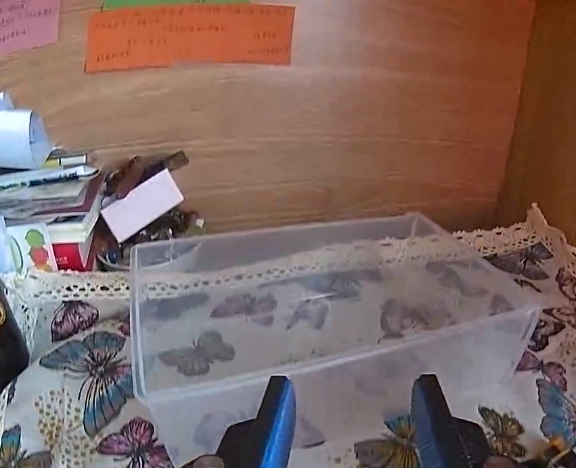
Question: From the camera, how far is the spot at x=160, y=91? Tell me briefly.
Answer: It's about 15.2 inches away.

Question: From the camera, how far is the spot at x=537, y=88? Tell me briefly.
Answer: It's about 17.5 inches away.

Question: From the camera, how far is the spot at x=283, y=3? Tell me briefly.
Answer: It's about 14.8 inches away.

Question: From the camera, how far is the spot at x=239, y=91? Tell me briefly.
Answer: It's about 16.0 inches away.

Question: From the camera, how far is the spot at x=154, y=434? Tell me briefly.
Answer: It's about 9.0 inches away.

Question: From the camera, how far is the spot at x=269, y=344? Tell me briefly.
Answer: It's about 12.4 inches away.

